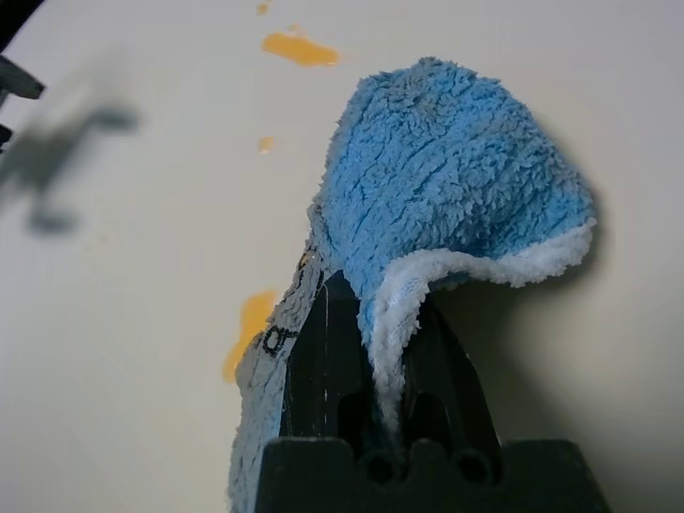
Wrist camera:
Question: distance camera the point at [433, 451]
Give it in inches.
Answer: 2.5 in.

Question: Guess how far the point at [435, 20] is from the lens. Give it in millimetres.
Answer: 182 mm.

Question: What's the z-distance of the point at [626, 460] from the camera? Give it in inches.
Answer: 3.8 in.

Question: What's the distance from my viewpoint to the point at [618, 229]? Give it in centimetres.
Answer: 11.6 cm.

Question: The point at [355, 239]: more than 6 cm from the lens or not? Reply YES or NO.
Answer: YES.

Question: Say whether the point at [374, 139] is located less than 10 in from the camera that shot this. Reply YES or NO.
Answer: YES.

